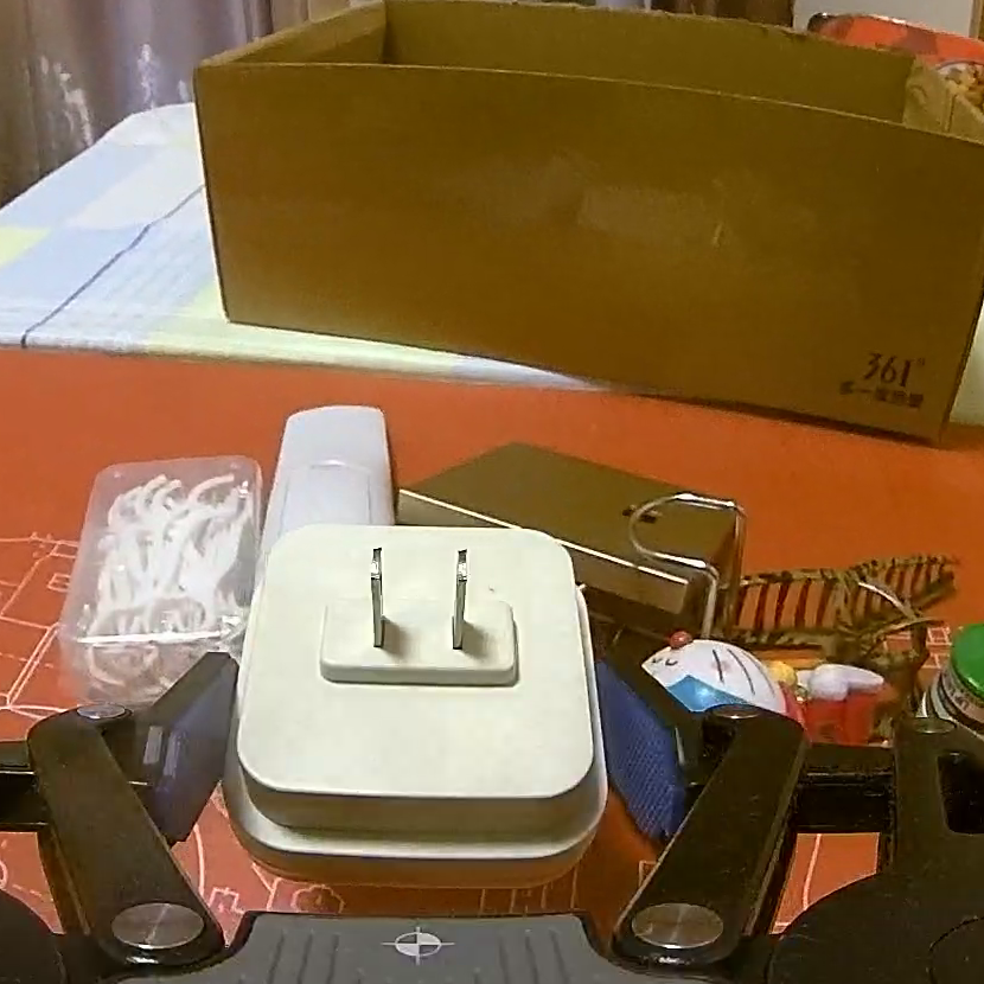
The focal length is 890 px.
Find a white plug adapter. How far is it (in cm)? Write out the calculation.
Location: (415, 715)
Endpoints: (238, 702), (598, 709)
Apparent span = sqrt((598 - 238)**2 + (709 - 702)**2) = 360 px
Actual span ~ 4.9 cm
Depth = focal length * actual span / apparent span = 890 * 4.9 / 360 = 12.1 cm
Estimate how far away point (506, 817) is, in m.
0.108
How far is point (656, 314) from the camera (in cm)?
34.2
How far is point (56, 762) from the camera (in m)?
0.082
